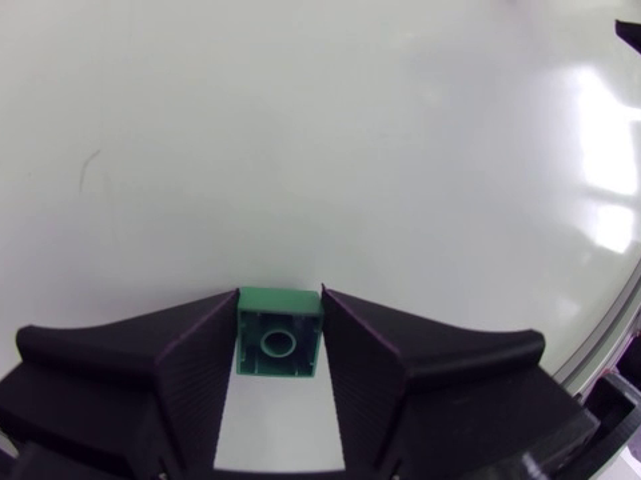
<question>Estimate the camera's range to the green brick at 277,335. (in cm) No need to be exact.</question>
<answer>11</answer>
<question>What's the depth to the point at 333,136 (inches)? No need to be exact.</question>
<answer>5</answer>
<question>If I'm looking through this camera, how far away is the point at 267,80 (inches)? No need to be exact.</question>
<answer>4</answer>
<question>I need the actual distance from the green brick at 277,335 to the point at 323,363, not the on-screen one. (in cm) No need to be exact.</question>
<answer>5</answer>
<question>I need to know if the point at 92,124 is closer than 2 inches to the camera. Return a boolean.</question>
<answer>False</answer>
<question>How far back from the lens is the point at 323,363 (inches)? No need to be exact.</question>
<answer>6</answer>
